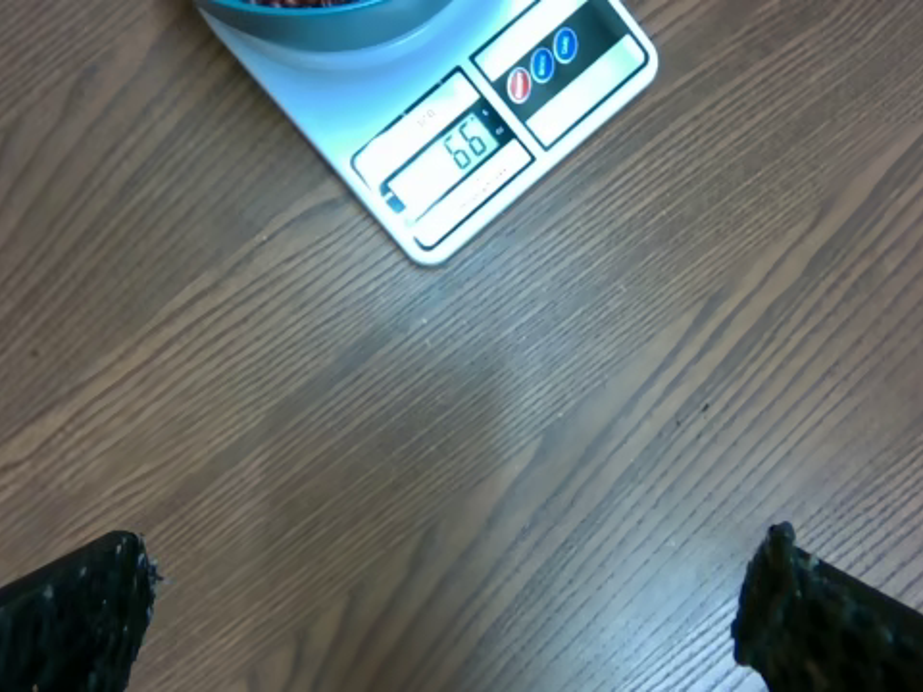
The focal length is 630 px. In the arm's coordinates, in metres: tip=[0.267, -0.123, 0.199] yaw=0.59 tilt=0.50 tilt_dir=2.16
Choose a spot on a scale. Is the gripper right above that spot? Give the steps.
Scale: at (443, 114)
Going straight down, the gripper lands at: (452, 437)
Error right in the picture ~ -0.006 m
Error up in the picture ~ 0.150 m
Picture right, in the arm's axes = (cos(yaw), sin(yaw)) = (cos(0.59), sin(0.59)) = (0.831, 0.556)
Picture up, in the arm's axes = (-sin(yaw), cos(yaw)) = (-0.556, 0.831)
Move = error right * picture right + error up * picture up = -0.006 * (0.831, 0.556) + 0.150 * (-0.556, 0.831) = (-0.088, 0.121) m
New position = tip + move = (0.267, -0.123) + (-0.088, 0.121) = (0.179, -0.002) m
Distance to move = sqrt((-0.088)**2 + 0.121**2) = 0.150 m
Lined up (within 0.02 m)? 0.150 >= 0.02, so no
